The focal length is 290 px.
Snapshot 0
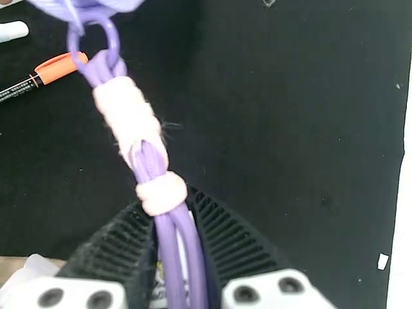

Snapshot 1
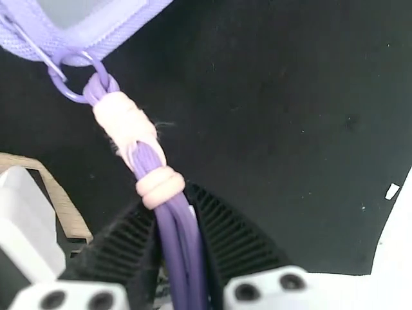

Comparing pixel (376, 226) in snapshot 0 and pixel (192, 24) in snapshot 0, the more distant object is pixel (376, 226) in snapshot 0.
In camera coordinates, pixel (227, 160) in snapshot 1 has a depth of 259 mm.
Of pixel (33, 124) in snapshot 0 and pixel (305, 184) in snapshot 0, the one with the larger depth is pixel (305, 184) in snapshot 0.
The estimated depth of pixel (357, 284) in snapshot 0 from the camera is 374 mm.
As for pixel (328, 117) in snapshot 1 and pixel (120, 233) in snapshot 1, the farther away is pixel (328, 117) in snapshot 1.
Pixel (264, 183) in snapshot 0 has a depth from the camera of 324 mm.
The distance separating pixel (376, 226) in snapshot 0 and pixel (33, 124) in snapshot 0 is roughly 420 mm.
